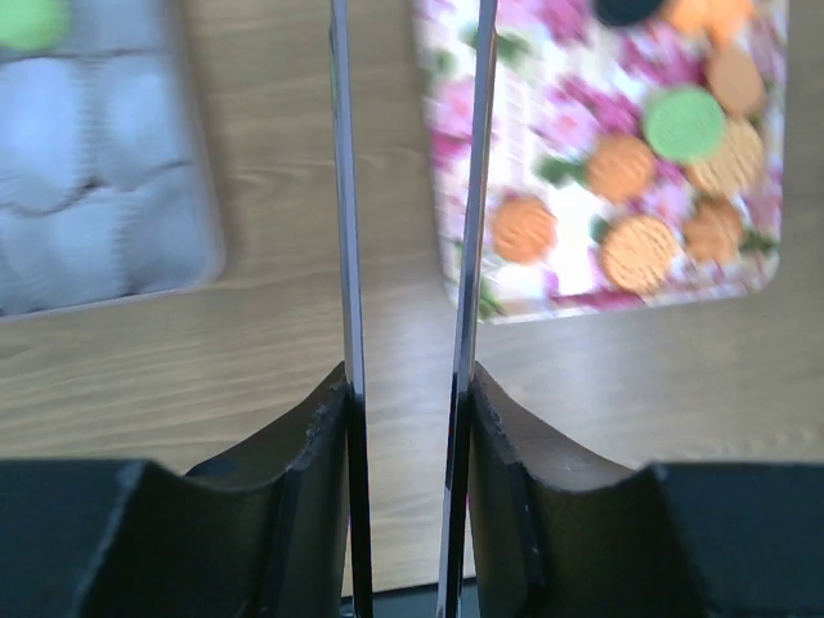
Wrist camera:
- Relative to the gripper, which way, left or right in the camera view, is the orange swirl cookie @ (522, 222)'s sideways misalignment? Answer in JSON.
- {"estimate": "right"}
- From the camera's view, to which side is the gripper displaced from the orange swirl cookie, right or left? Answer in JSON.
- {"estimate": "left"}
